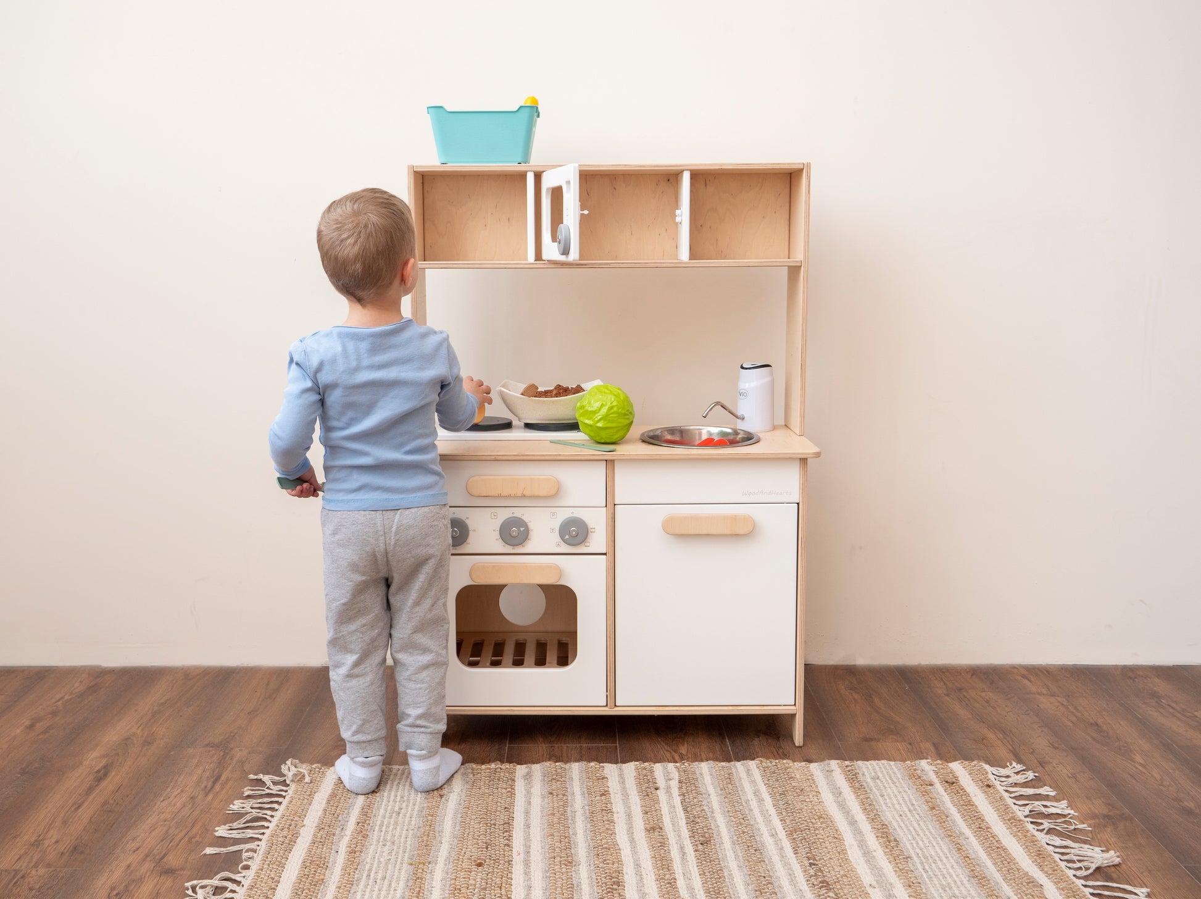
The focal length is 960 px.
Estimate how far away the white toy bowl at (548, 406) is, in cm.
231.2
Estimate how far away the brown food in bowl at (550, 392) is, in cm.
235.0
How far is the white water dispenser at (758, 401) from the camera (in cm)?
233.2
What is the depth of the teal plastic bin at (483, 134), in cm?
221.9
